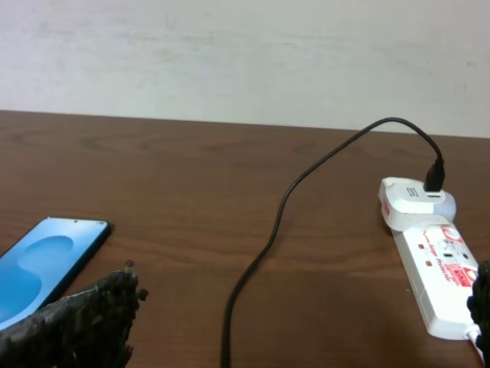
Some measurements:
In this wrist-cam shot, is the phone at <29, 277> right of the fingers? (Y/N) N.
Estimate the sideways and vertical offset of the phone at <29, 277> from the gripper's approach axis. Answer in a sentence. The alignment correction needed for the phone at <29, 277> in gripper coordinates is 228 mm to the left and 124 mm down.
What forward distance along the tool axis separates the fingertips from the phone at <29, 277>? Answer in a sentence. Measured along the approach axis, the fingertips are short of the phone at <29, 277> by 151 mm.
